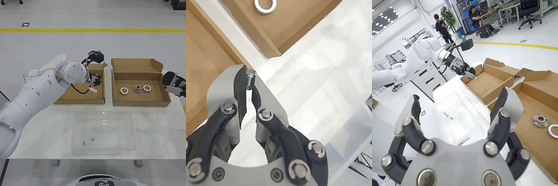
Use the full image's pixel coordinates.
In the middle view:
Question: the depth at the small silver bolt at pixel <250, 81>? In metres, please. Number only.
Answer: 0.118

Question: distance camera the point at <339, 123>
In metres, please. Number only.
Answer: 0.448

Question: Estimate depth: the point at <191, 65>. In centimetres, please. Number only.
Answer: 25.9

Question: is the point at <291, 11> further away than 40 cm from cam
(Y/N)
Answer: N

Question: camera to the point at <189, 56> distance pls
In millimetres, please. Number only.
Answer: 254

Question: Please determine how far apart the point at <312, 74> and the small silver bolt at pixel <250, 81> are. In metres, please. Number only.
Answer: 0.289

